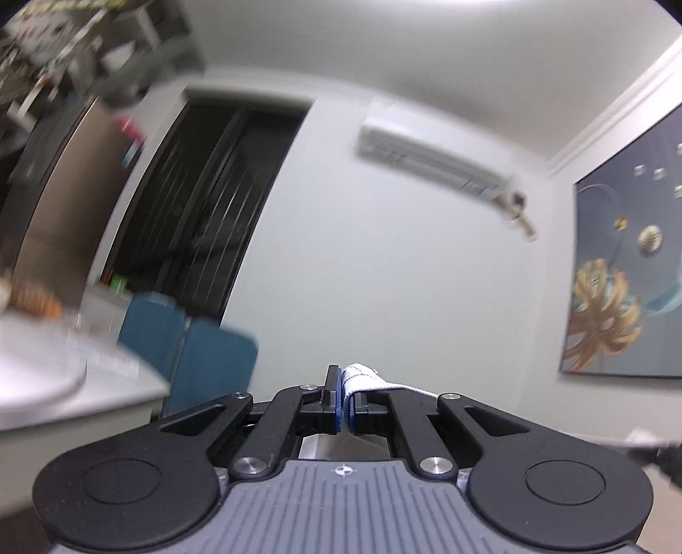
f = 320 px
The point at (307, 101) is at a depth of 160.7cm.
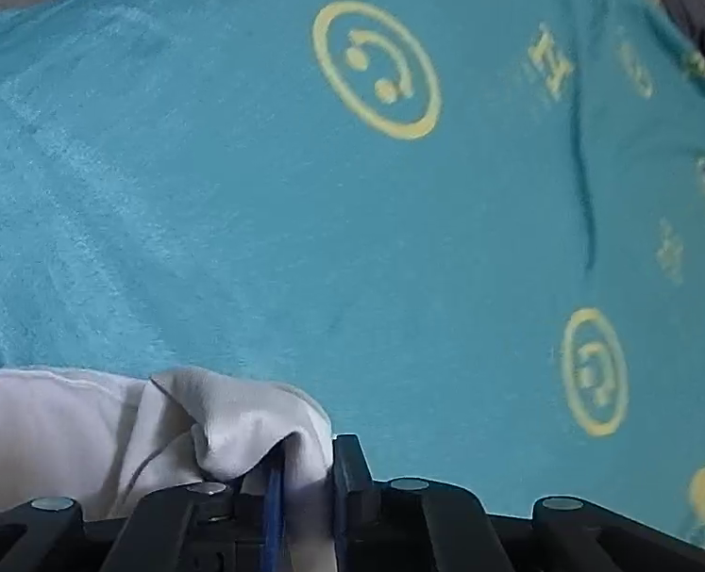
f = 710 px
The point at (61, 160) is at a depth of 19.8cm.
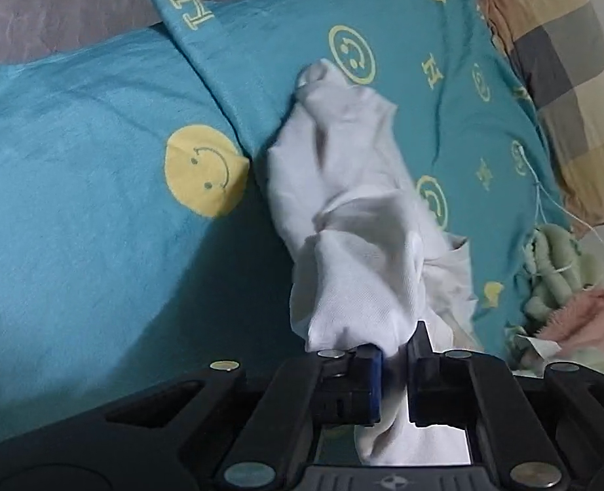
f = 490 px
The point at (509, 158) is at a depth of 84.9cm.
